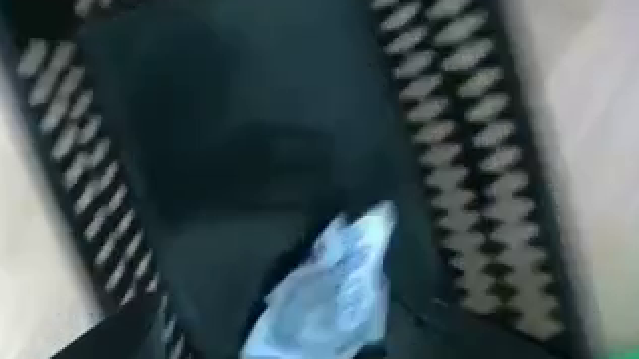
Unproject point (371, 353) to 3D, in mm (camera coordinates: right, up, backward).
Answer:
(16, -56, -211)

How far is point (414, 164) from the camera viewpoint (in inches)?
8.25

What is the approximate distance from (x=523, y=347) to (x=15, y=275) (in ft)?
0.505

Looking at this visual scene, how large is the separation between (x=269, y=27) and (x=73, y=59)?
5.7 cm

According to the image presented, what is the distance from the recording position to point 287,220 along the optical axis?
0.204 m

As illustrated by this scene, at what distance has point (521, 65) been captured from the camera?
0.163 metres

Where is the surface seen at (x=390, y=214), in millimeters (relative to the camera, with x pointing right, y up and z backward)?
(21, -11, -211)

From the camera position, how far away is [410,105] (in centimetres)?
20.0

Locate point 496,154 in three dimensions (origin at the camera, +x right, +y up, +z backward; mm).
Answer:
(45, 6, -178)

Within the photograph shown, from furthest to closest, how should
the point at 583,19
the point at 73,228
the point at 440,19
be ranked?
1. the point at 583,19
2. the point at 440,19
3. the point at 73,228

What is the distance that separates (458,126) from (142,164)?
9.0cm

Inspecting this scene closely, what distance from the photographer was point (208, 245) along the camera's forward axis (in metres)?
0.198

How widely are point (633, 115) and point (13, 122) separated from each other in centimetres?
19.6

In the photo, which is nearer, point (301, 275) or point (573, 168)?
point (301, 275)

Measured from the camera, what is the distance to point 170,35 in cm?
18.5

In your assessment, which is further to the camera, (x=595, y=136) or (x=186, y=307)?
(x=595, y=136)

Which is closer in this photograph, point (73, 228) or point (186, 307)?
point (73, 228)

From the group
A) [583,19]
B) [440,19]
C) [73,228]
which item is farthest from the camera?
[583,19]

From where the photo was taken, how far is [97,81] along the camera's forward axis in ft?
0.593

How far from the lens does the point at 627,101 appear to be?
230 millimetres

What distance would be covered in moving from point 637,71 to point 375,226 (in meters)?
0.100

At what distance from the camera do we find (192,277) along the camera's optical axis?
19.8cm

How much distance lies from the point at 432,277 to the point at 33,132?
136mm
